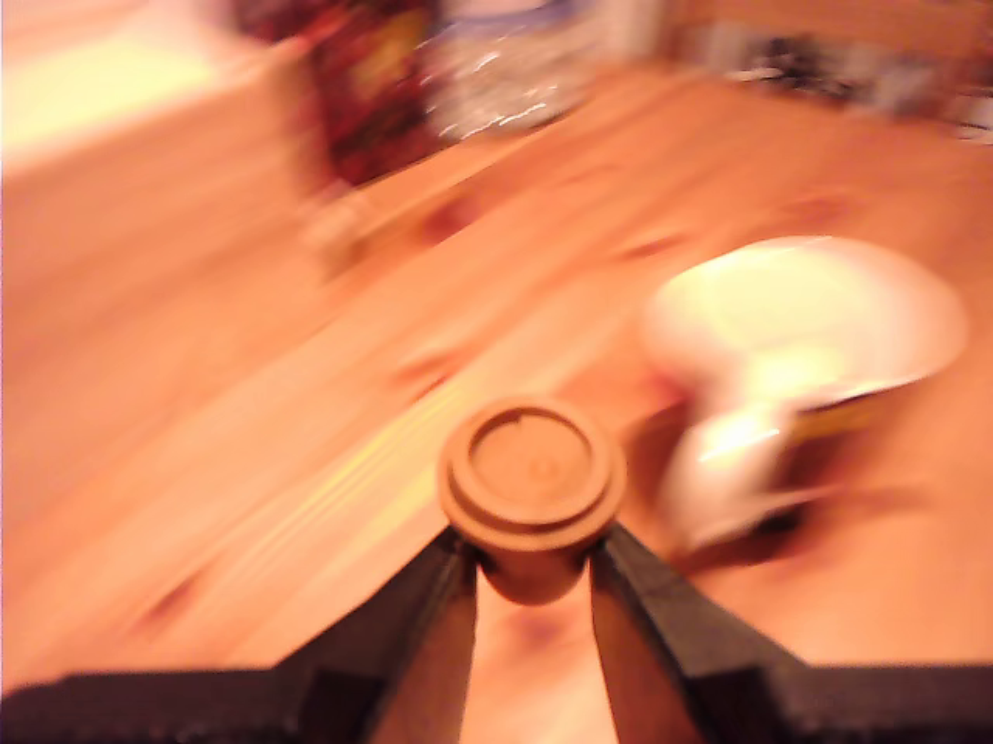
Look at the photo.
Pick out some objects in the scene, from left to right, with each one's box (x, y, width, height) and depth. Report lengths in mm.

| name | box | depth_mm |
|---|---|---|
| dark red package | [234, 0, 205, 184] | 421 |
| clear plastic container | [424, 0, 169, 140] | 496 |

